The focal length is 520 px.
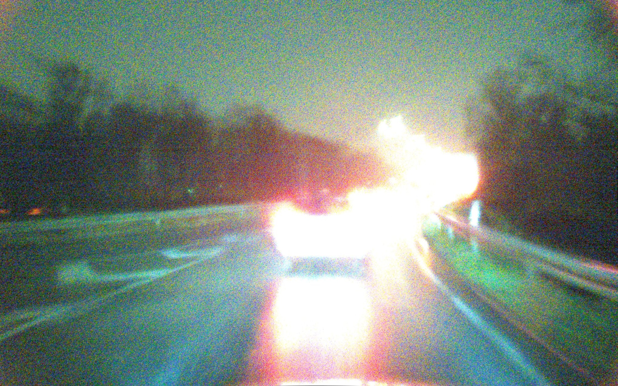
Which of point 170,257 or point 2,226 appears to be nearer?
point 170,257

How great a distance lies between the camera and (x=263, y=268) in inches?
412

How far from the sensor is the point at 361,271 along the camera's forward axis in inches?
388

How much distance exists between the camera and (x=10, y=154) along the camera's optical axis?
43053 mm

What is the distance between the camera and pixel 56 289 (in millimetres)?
8314

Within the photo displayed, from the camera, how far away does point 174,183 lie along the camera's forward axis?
54.2 metres

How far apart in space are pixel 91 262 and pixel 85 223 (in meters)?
7.48

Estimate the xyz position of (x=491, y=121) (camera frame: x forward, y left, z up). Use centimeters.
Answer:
(5770, -1976, 724)

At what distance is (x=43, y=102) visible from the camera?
44647 mm

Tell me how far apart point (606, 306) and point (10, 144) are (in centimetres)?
4672

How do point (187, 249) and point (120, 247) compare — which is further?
point (120, 247)

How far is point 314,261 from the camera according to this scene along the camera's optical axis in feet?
31.8

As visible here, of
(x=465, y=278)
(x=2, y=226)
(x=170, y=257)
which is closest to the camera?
(x=465, y=278)

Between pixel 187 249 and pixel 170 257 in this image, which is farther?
pixel 187 249

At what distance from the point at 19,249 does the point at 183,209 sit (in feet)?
32.8

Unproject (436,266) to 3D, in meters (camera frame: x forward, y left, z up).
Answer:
(10.71, -2.52, -1.51)

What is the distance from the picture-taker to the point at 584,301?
7263mm

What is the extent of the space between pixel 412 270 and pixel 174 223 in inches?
618

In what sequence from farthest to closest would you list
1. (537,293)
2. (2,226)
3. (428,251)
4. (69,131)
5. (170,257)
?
(69,131)
(2,226)
(428,251)
(170,257)
(537,293)

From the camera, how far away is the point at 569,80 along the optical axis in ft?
171

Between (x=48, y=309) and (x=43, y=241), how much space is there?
34.8 ft

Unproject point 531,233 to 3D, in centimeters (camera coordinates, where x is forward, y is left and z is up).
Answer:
(1407, -589, -113)

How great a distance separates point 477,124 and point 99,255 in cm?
5184
